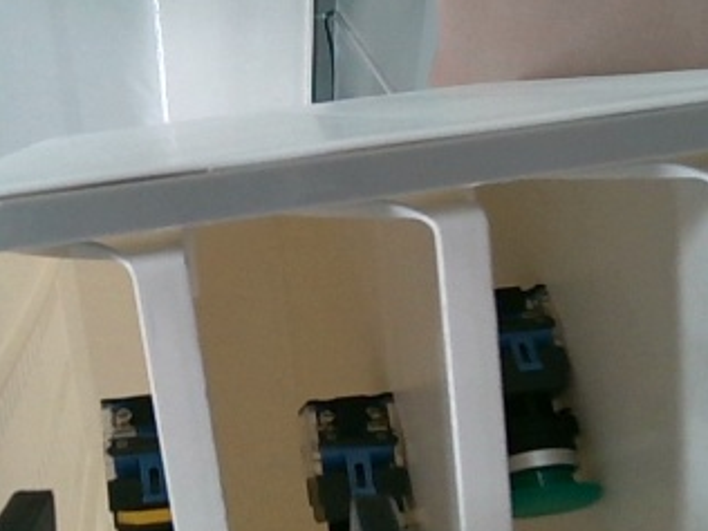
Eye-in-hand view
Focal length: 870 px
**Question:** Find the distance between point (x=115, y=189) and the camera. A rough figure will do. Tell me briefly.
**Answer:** Roughly 7 inches from the viewpoint.

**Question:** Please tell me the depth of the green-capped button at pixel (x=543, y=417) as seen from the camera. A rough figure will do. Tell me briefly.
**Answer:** Its depth is about 12 inches.

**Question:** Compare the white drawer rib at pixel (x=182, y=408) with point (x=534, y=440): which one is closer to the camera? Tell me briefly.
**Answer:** The white drawer rib at pixel (x=182, y=408), I think.

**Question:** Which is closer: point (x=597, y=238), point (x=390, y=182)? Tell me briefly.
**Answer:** That would be point (x=390, y=182).

